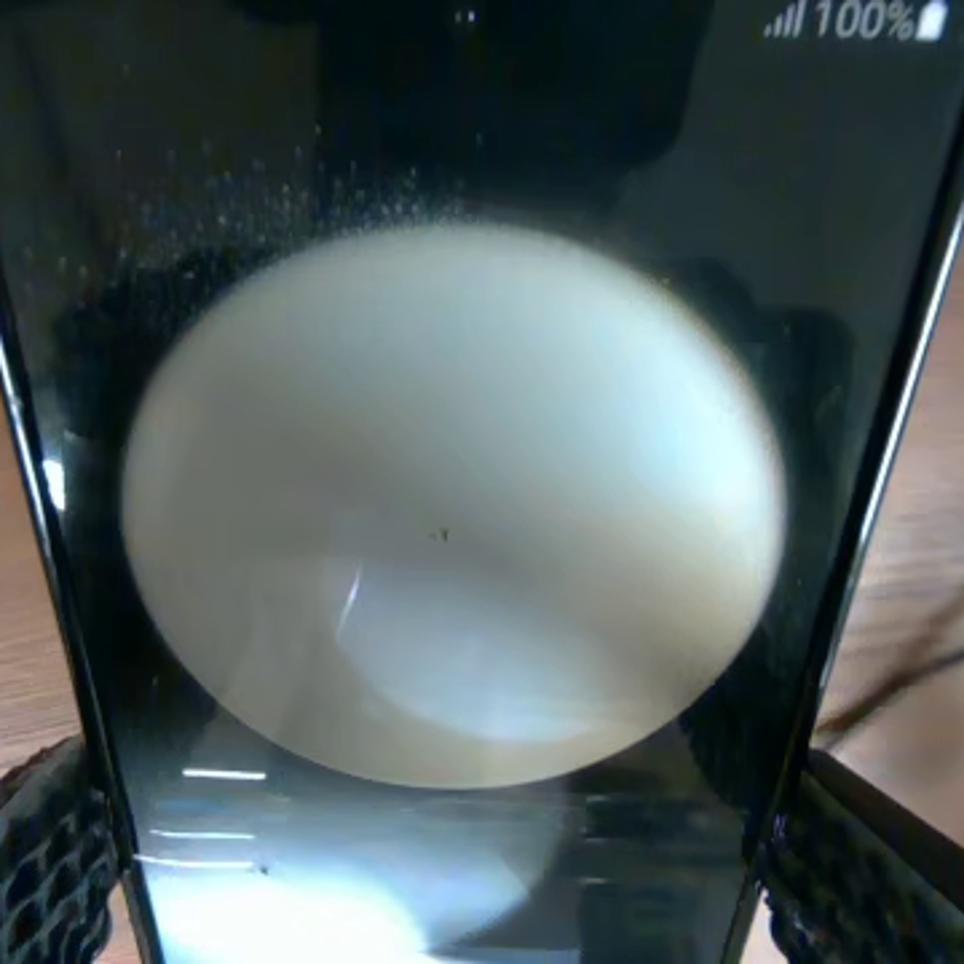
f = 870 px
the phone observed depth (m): 0.065
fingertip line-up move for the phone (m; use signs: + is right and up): [0.001, 0.058]
